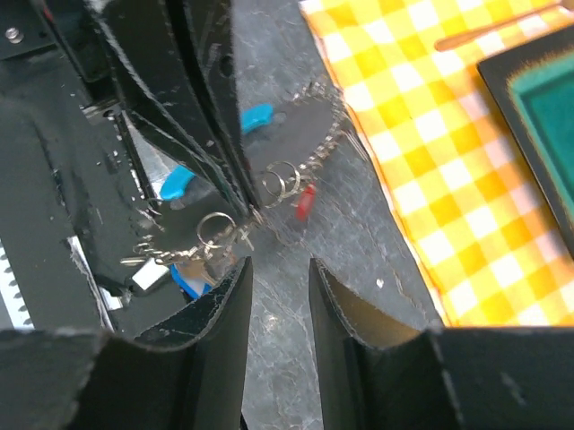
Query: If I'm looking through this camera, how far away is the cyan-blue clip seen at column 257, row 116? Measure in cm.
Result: 28.7 centimetres
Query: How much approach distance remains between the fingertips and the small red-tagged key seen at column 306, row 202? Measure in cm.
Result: 12.8 centimetres
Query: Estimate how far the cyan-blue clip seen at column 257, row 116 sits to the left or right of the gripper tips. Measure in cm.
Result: Left by 2.0 centimetres
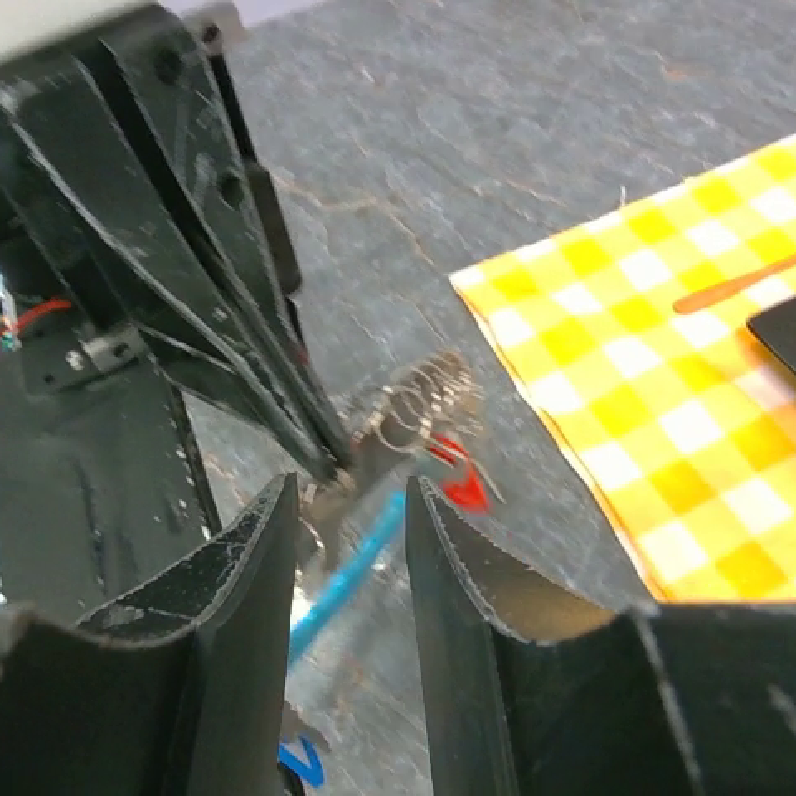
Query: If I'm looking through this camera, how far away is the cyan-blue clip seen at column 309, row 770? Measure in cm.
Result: 28.8 centimetres
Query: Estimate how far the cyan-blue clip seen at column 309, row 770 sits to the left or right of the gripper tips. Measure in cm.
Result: Left by 2.1 centimetres
